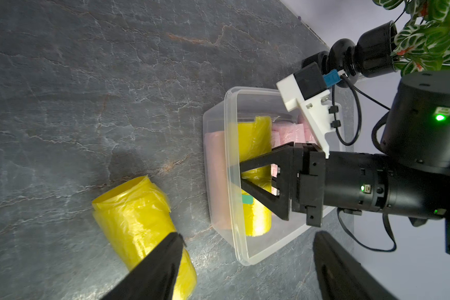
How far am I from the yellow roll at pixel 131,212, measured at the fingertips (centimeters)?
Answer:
12.8 cm
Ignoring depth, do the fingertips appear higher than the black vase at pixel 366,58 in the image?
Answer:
nope
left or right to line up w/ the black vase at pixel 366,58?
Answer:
right
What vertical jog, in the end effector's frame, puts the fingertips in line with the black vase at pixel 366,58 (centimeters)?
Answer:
up: 7.0 cm
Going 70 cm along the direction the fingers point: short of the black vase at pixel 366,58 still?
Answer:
nope
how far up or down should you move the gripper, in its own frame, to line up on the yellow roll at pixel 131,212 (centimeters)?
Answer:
down: 4.2 cm
